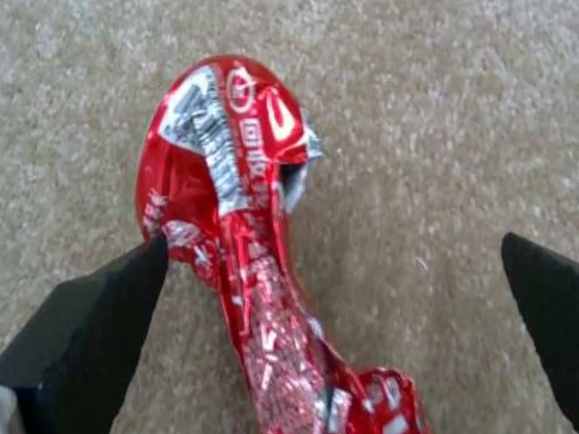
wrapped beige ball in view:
N.
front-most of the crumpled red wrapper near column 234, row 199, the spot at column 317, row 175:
The crumpled red wrapper near column 234, row 199.
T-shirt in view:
N.
